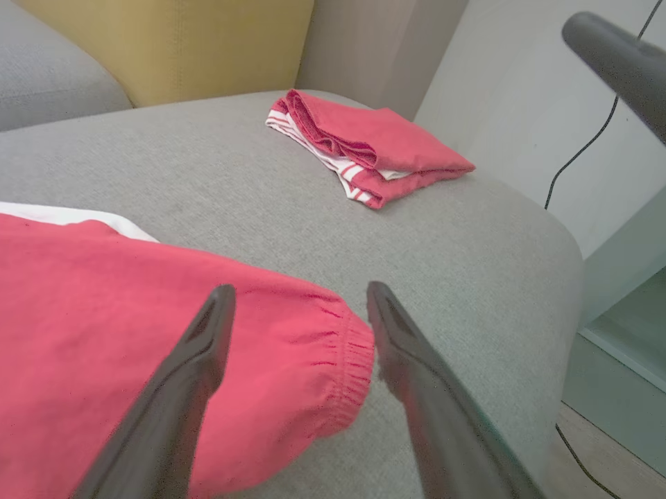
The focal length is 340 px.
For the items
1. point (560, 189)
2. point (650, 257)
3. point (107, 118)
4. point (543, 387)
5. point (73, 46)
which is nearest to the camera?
point (543, 387)

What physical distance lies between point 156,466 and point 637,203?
3.171 ft

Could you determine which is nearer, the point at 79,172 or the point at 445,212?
the point at 79,172

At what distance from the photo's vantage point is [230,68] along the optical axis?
0.546 m

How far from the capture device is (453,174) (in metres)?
0.433

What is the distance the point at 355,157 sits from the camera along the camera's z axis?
33.4 cm

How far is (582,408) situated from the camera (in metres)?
0.727

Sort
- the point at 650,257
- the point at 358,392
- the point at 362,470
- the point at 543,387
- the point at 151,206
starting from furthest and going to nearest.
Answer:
the point at 650,257 > the point at 543,387 > the point at 151,206 > the point at 362,470 > the point at 358,392

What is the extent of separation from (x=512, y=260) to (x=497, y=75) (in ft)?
1.991

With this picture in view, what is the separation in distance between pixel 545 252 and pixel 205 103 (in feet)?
1.435

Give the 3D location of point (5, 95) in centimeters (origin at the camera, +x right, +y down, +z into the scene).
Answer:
(-39.4, -18.8, 36.5)

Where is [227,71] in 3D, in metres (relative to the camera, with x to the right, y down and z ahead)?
(-0.171, -0.289, 0.541)

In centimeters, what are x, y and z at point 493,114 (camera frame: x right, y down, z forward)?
(36.4, -30.7, 81.4)

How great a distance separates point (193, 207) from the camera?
0.238 metres

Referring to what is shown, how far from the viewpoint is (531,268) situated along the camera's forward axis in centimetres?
36.0

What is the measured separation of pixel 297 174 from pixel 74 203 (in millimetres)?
181

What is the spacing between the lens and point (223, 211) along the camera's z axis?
246 mm

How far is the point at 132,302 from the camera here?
5.40 inches

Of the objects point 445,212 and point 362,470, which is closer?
point 362,470

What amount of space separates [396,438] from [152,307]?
0.142 meters

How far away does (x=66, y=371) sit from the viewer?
4.28 inches

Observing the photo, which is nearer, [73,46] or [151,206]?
[151,206]
